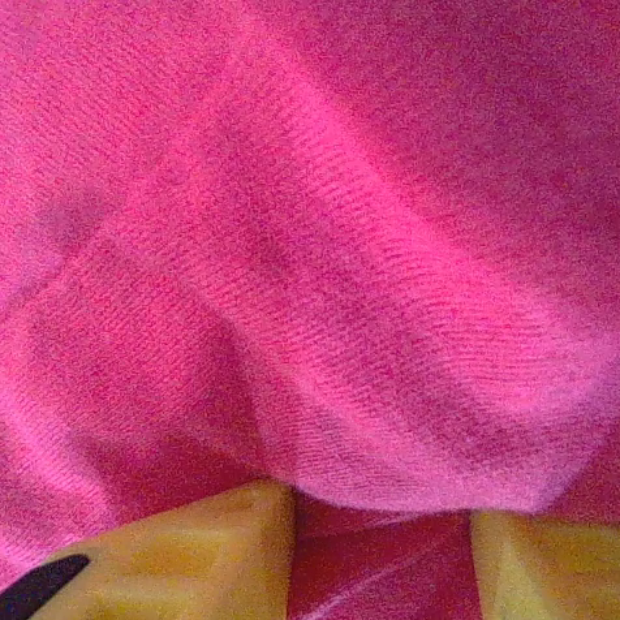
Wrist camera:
by how far is the fabric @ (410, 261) above or below the gripper axis in the wrist cam image
Measure in cm. Answer in a sentence.

The gripper's vertical error to the fabric, expressed in its own frame, is 4.8 centimeters up.

From the camera, how far is the fabric? Measure in cm. Answer in a sentence.

The fabric has a depth from the camera of 6.8 centimeters.

